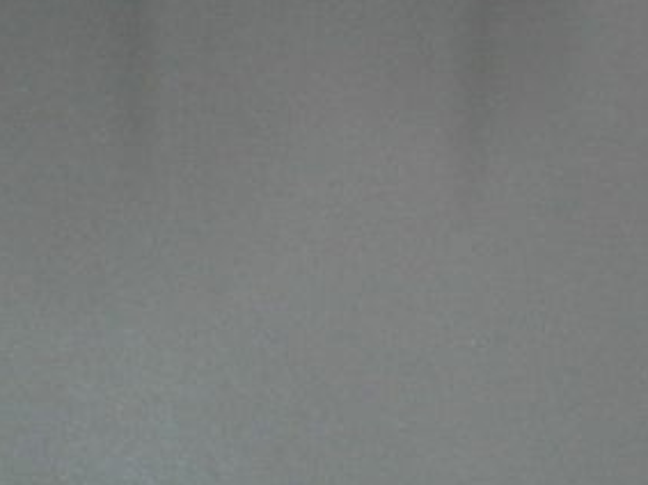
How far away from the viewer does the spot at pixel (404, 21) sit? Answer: About 0.317 metres
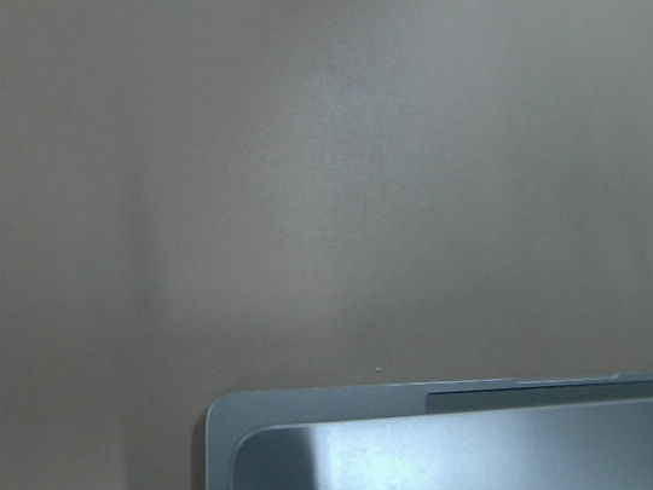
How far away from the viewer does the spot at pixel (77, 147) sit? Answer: About 0.209 metres
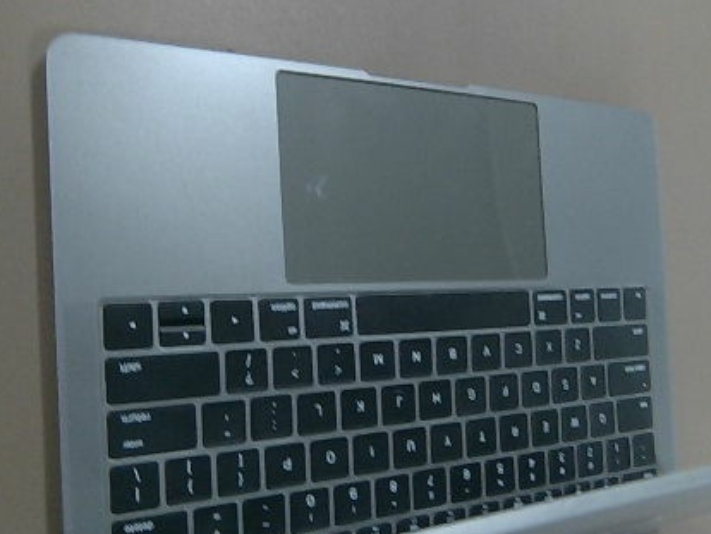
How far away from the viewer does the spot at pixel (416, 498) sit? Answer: About 0.334 metres
